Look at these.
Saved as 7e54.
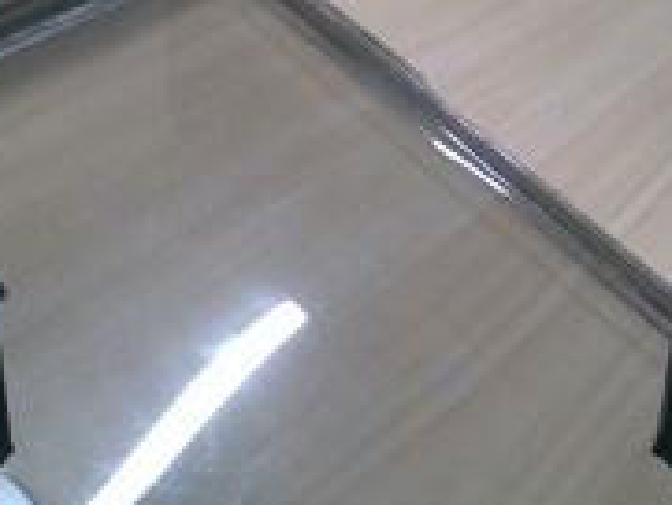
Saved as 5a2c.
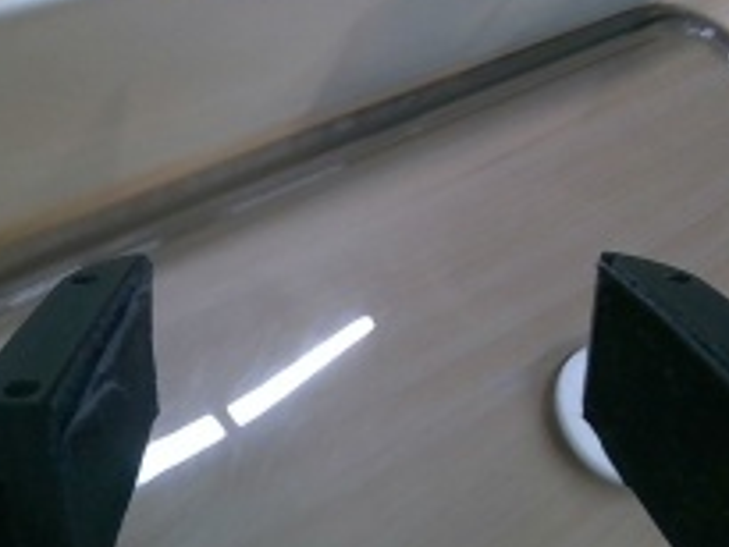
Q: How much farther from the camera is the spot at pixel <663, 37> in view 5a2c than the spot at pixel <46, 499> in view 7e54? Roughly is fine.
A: 148 mm
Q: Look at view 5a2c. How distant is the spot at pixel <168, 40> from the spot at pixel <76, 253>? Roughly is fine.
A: 60 mm
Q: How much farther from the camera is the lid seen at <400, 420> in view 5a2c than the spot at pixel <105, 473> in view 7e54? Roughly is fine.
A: 45 mm
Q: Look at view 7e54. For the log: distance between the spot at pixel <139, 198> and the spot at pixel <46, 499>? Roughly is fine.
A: 67 mm
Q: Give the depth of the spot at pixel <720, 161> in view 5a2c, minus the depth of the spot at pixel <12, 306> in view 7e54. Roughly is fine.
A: 111 mm
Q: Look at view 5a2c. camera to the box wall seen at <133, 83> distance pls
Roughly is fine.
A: 144 mm
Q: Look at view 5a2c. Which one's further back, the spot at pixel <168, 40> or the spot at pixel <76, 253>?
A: the spot at pixel <76, 253>
